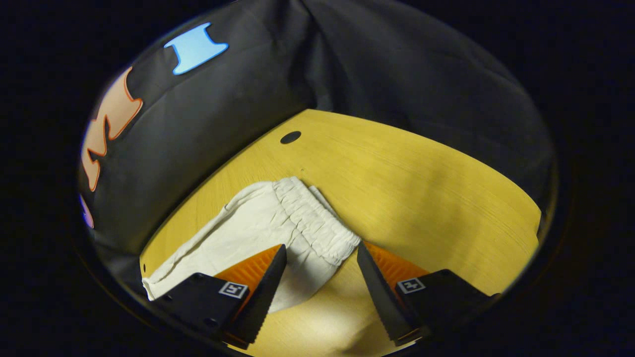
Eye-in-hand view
So how far away from us is the spot at pixel column 261, row 225 in this picture?
A: 0.184 meters B: 0.336 meters C: 1.128 meters D: 0.616 meters
A
what is distance between the spot at pixel column 261, row 225 and the spot at pixel column 312, row 139
A: 0.348 meters B: 0.235 meters
B
How far away from the viewer does the spot at pixel column 198, row 250 sit?
A: 0.179 meters B: 0.089 meters
A
What's the z-distance of the spot at pixel column 312, row 139 from the camera?
A: 0.172 meters B: 0.088 meters C: 0.337 meters
C
the depth at the spot at pixel column 218, row 158?
A: 0.401 meters B: 0.806 meters
A
Could you estimate how far the spot at pixel column 396, row 125 is from the camera?
A: 0.048 meters B: 0.507 meters C: 0.106 meters D: 0.232 meters
B
is the spot at pixel column 287, row 136 further away than 0.9 meters from cam
A: No B: Yes
A
0.7 meters: is the spot at pixel column 222, row 162 farther than that from the camera?
A: No B: Yes
A
